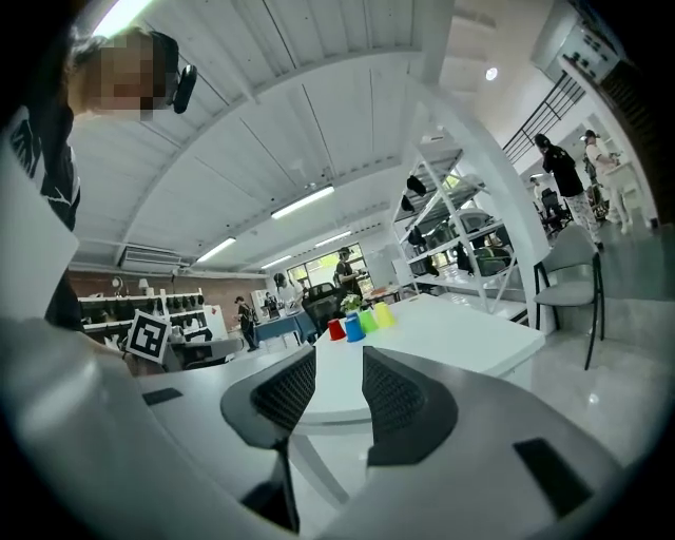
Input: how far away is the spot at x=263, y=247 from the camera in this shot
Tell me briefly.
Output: Close to 4.49 metres.
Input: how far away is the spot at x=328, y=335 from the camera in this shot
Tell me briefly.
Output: Close to 0.72 metres.
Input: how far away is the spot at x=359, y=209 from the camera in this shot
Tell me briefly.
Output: Close to 4.30 metres.
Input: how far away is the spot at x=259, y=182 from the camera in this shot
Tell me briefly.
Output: Close to 2.19 metres.
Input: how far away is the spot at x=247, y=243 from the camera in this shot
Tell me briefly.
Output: Close to 3.86 metres.
